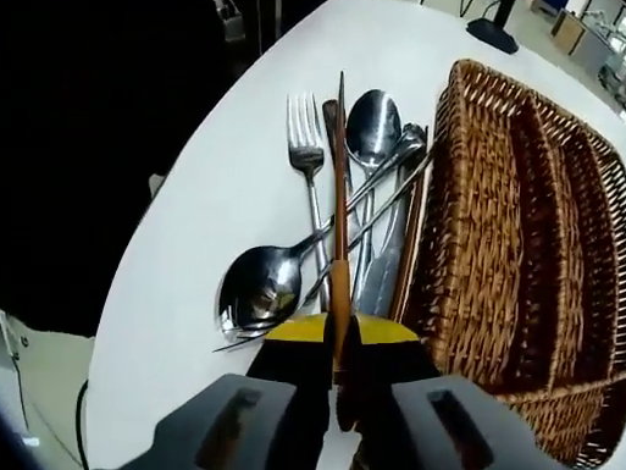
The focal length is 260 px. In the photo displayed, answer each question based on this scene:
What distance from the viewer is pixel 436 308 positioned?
0.103 metres

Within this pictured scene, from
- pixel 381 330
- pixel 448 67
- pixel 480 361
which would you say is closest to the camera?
pixel 381 330

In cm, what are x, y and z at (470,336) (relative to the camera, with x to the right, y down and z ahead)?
(9.4, 6.6, 13.0)

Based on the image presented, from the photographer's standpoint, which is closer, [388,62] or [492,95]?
[492,95]

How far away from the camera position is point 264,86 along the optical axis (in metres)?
0.218

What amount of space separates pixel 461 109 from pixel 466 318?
0.447 ft

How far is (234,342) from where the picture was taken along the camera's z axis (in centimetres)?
14.1

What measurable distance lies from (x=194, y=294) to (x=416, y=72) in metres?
0.294

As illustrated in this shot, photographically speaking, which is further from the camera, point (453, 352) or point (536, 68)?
point (536, 68)

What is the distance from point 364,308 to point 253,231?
0.277 feet

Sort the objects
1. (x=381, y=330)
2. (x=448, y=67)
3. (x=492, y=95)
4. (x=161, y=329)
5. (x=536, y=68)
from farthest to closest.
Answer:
(x=536, y=68)
(x=448, y=67)
(x=492, y=95)
(x=161, y=329)
(x=381, y=330)

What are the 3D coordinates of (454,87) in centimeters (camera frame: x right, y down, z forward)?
(10.8, -11.2, 15.2)

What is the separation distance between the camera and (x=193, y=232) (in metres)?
0.167

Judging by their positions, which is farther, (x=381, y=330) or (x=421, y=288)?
(x=421, y=288)

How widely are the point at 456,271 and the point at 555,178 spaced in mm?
121

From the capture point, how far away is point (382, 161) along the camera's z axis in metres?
0.174

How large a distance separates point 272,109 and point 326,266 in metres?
0.144

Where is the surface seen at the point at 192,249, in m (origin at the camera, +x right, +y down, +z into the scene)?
(-0.082, 0.012, 0.163)

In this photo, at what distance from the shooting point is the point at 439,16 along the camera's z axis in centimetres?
29.8

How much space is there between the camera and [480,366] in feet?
0.399

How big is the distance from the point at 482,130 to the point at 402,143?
94 mm

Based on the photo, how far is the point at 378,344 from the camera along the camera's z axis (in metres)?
0.088

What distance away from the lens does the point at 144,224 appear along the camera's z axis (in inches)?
6.73
